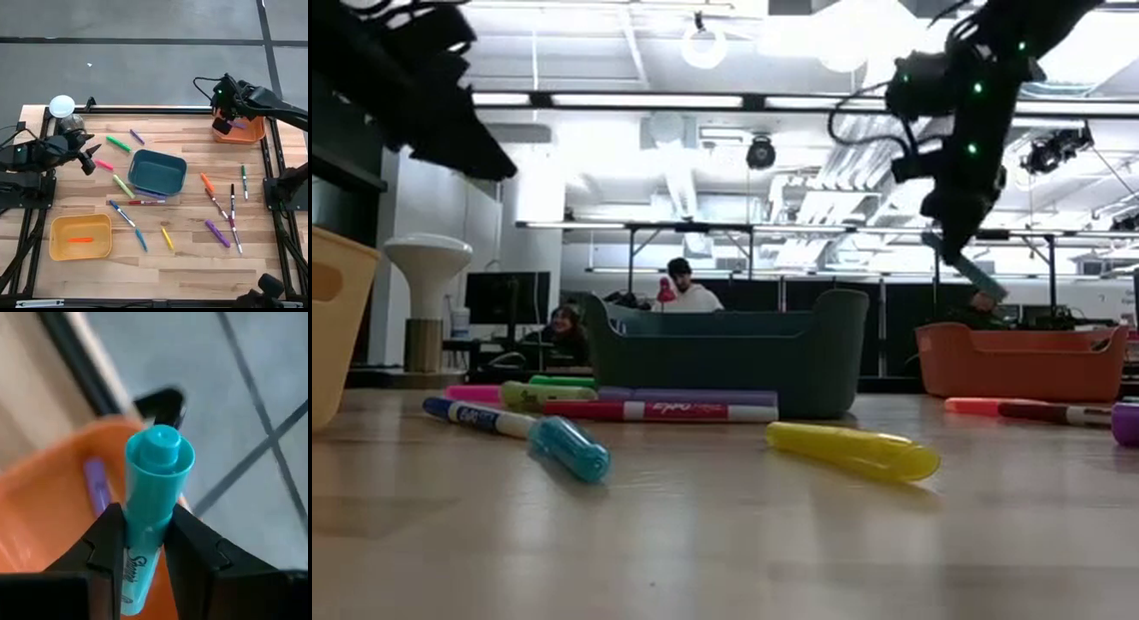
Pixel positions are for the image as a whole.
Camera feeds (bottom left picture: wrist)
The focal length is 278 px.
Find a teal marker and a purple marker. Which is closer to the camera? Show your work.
Teal marker: at (150, 497), depth ≈ 7.7 cm
Purple marker: at (95, 481), depth ≈ 24.6 cm
Comparison: 7.7 < 24.6
Answer: teal marker
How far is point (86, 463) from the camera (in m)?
0.246
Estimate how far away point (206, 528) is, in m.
0.080
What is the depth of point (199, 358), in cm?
145.9
